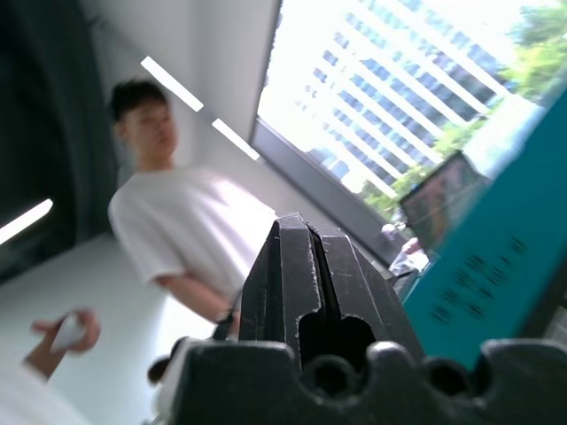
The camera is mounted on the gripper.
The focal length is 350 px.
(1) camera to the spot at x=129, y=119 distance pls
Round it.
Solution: 101 centimetres.
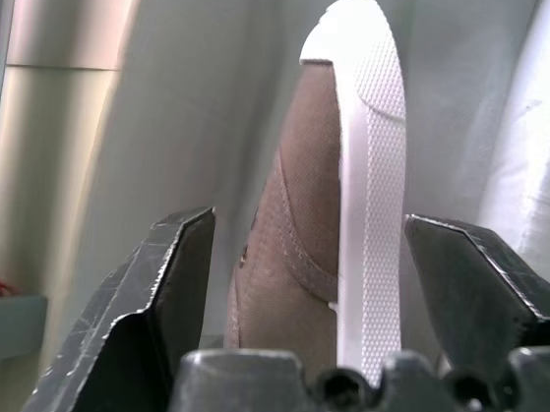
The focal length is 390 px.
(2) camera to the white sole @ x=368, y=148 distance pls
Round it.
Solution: 10 centimetres.
